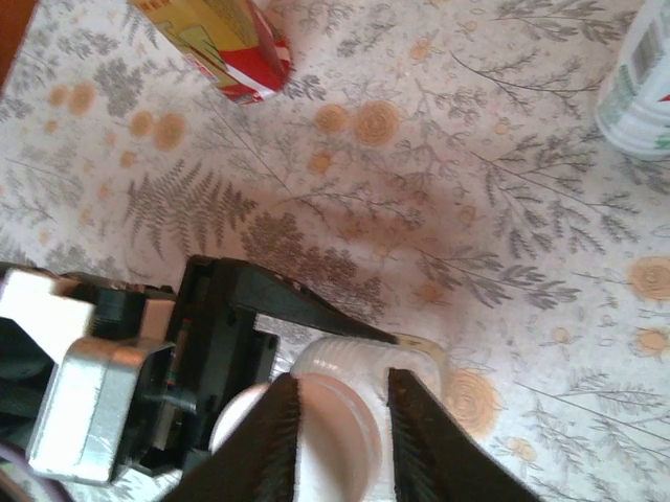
Would the left-right distance between the white cap @ x=338, y=418 and the white printed bottle @ x=641, y=89 start shrinking if the white cap @ x=338, y=418 rolled toward the right of the picture?
Answer: yes
Which side of the white cap @ x=338, y=418, left or right in the camera view, faces away from the white printed bottle @ x=641, y=89?
Answer: left
A robot reported the white cap @ x=338, y=418 as the less distant object compared with the amber bottle @ x=226, y=41. Was that report accurate?
Answer: yes
Would an arrow drawn from the gripper pointing toward the amber bottle @ x=226, y=41 aim to the left or right?
Answer: left
Counting pixel rows from the top of the image, which of the white cap @ x=338, y=418 or the white printed bottle @ x=641, y=89 has the higher row index?
Answer: the white cap
